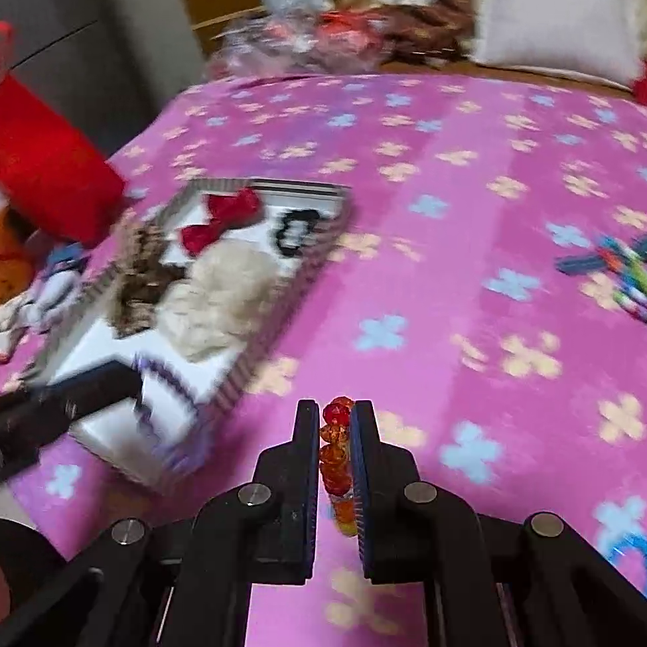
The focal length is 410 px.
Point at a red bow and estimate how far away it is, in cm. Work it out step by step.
Pixel: (230, 211)
Edges: (181, 238), (256, 193)
Apparent span = √((256 − 181)² + (238 − 193)²) = 87 px
True span ≈ 9.8 cm
Distance = focal length × true span / apparent span = 410 × 9.8 / 87 = 46.2 cm
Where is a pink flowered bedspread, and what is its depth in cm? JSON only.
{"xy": [525, 394], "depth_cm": 25.8}
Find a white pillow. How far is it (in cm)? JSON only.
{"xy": [555, 20], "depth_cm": 63.1}
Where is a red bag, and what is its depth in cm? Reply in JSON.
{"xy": [16, 143], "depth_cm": 36.8}
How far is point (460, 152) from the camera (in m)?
0.464
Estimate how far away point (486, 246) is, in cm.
35.6
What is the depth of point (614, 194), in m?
0.367
